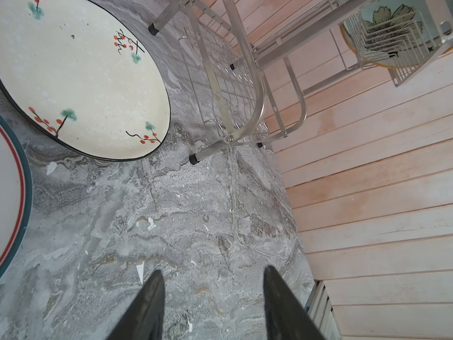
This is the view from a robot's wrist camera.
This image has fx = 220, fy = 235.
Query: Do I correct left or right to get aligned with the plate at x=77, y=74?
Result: Left
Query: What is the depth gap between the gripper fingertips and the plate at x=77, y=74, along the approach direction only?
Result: Around 19.7 cm
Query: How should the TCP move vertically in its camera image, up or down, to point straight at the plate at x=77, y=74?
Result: Up
